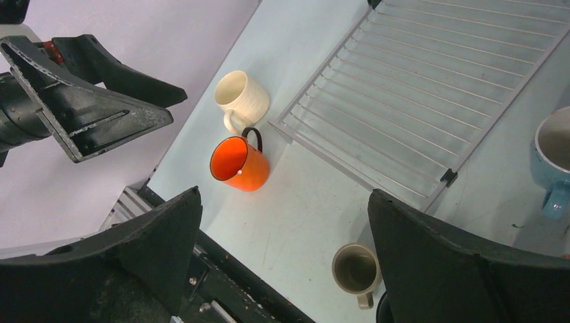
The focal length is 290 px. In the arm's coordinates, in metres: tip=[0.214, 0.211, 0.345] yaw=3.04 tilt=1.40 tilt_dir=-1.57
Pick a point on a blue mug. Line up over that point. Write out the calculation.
Blue mug: pixel (551, 147)
Going straight down, the gripper lands at: (399, 269)
Gap right in the image: about 0.208 m
Gap up in the image: about 0.125 m
Image right, in the arm's axes = (cos(yaw), sin(yaw)) = (cos(3.04), sin(3.04)) = (-0.995, 0.101)
Image up, in the arm's axes = (-sin(yaw), cos(yaw)) = (-0.101, -0.995)
Move = gap right * image right + gap up * image up = 0.208 * (-0.995, 0.101) + 0.125 * (-0.101, -0.995) = (-0.220, -0.103) m
Target = tip + move = (0.214, 0.211) + (-0.220, -0.103) = (-0.006, 0.108) m
Length of the move = sqrt((-0.220)^2 + (-0.103)^2) = 0.243 m
Lined up before moving (within 0.02 m)? 0.243 >= 0.02, so no
